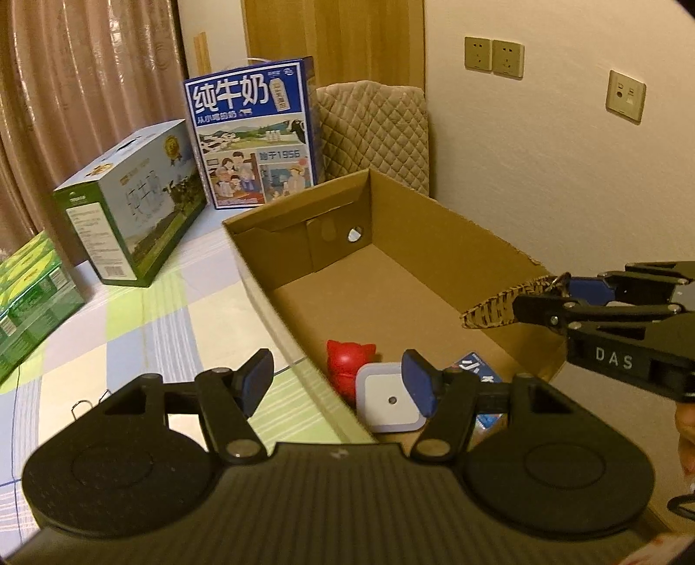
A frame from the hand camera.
Measured in 3D, the distance from point (201, 368) to point (590, 206) is 0.809m.
The depth of point (590, 206) is 0.556m.
Point (501, 316) is at a depth of 0.195m.
Point (201, 368) sits 0.359m from the camera.
The distance between the lens and point (503, 177) is 0.743m.
